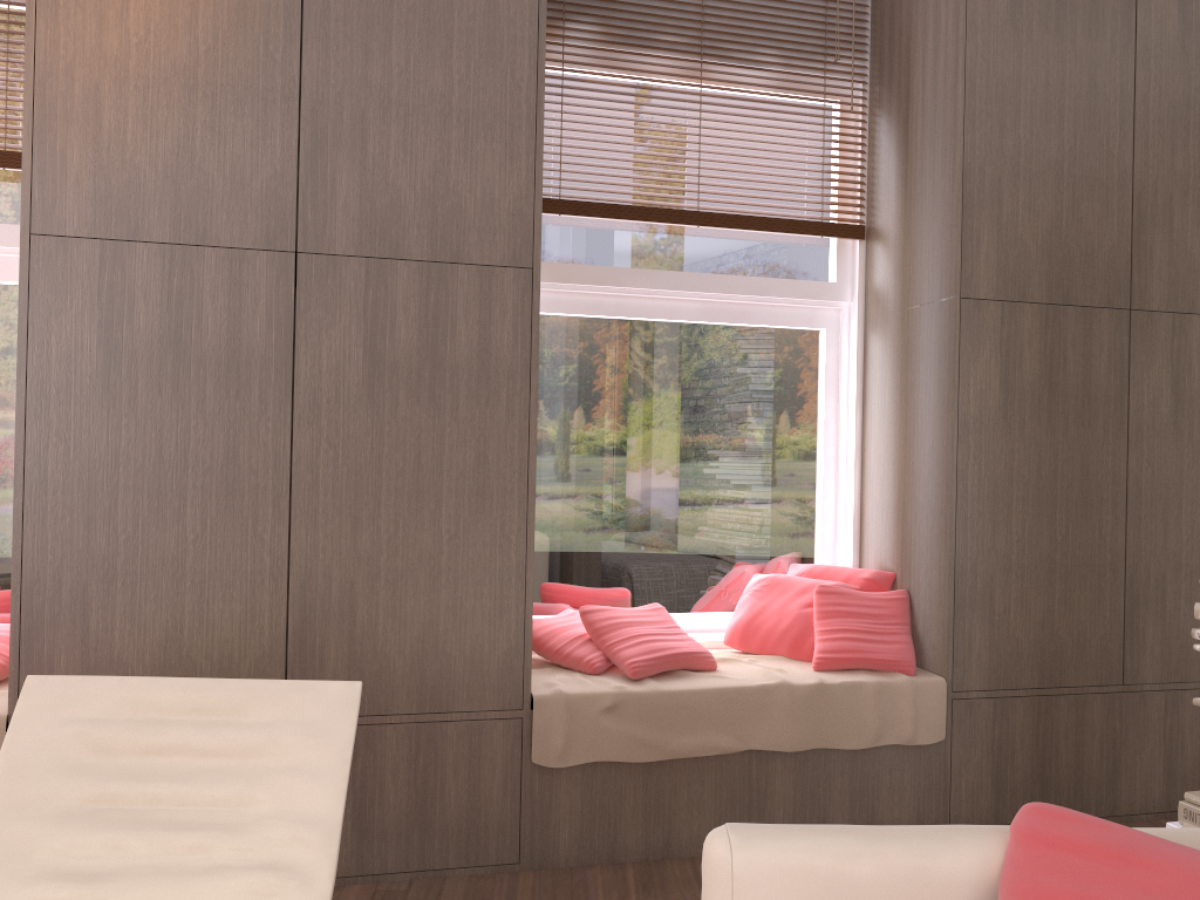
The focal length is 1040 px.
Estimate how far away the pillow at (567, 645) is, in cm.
359.0
